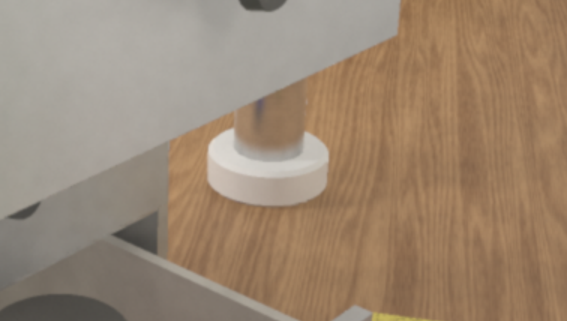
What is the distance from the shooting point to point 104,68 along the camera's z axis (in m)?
0.480

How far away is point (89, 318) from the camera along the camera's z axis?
694 mm

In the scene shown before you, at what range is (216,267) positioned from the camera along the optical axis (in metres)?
1.037

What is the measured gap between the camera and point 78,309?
70.1 cm

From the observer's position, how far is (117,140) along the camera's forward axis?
19.65 inches

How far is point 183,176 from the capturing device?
1182 millimetres

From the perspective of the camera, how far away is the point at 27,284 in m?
0.891

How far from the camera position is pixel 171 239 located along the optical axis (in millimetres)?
1075
